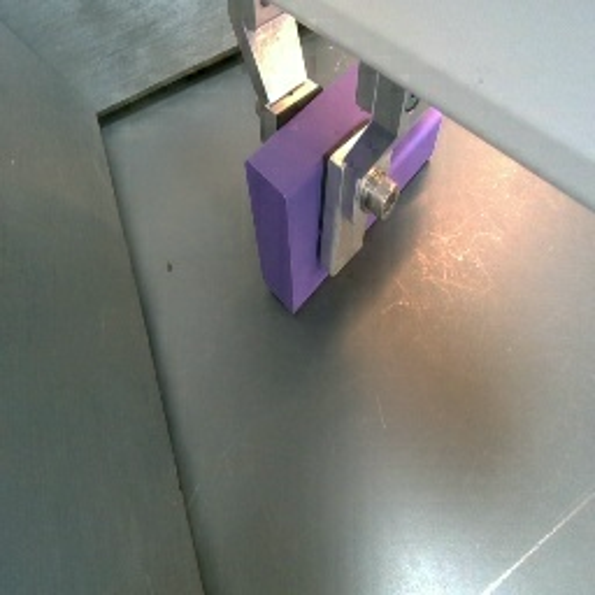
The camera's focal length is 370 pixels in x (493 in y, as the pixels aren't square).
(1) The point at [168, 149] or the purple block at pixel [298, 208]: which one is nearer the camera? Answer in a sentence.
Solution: In the depth comparison of the point at [168, 149] and the purple block at pixel [298, 208], the closer one is the purple block at pixel [298, 208].
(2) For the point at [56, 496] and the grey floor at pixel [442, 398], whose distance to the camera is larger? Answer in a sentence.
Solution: As for the point at [56, 496] and the grey floor at pixel [442, 398], the farther away is the grey floor at pixel [442, 398].
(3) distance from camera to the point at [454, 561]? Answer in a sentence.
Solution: The z-distance from the camera to the point at [454, 561] is 11 cm.
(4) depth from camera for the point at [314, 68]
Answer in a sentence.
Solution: In camera coordinates, the point at [314, 68] has a depth of 24 cm.
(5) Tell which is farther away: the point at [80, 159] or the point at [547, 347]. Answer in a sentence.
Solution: Comparing how far the point at [80, 159] and the point at [547, 347] are from the camera, the farther is the point at [80, 159].
